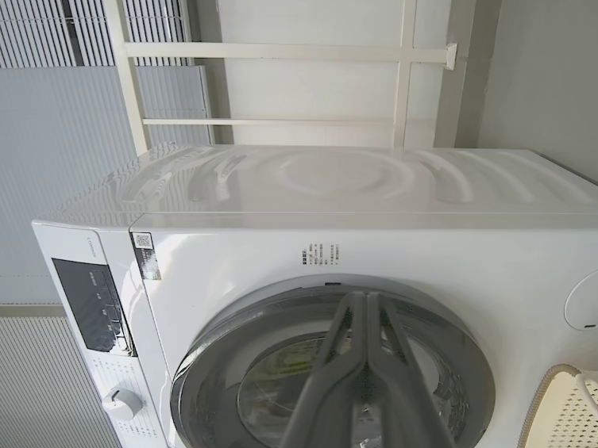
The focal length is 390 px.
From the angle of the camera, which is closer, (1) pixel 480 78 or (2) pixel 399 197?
(2) pixel 399 197

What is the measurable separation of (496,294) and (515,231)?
3.80 inches

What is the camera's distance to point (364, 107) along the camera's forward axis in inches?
45.90

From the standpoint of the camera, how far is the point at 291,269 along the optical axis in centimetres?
48.5

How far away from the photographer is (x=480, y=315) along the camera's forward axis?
1.661 ft

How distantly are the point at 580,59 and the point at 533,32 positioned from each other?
0.219 m

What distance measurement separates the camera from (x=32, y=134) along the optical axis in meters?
1.320

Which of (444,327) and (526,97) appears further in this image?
(526,97)

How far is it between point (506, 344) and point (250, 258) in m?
0.384

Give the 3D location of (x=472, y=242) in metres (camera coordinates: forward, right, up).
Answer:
(0.454, 0.212, -0.022)

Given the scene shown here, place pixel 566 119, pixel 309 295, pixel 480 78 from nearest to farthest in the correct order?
pixel 309 295 → pixel 566 119 → pixel 480 78

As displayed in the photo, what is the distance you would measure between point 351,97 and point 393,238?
80.4 centimetres

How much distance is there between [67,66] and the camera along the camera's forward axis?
4.046 feet

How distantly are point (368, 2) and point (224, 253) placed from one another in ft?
3.022

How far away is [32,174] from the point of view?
1376 mm

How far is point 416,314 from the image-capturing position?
1.461 feet

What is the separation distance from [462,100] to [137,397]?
1.023 metres

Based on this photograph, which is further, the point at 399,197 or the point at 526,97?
the point at 526,97

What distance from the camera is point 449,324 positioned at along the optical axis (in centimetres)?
45.8

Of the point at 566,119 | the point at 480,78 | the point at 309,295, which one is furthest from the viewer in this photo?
the point at 480,78

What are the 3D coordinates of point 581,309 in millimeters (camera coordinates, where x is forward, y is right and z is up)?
(494, 394, -120)

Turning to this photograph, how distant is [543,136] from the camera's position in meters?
0.775

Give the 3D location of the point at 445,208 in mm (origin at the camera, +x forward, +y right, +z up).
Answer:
(485, 188, 21)
